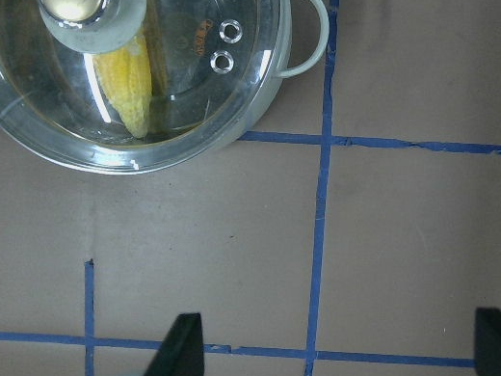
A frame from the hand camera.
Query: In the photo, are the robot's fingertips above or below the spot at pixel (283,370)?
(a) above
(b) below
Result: (a)
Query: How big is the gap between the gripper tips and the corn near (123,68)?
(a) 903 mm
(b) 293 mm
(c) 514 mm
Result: (b)
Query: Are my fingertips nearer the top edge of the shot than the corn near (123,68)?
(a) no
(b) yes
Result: (a)
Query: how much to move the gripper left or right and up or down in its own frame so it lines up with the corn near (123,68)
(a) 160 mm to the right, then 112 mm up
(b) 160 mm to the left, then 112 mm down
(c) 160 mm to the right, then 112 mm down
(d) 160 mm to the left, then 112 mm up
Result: (d)
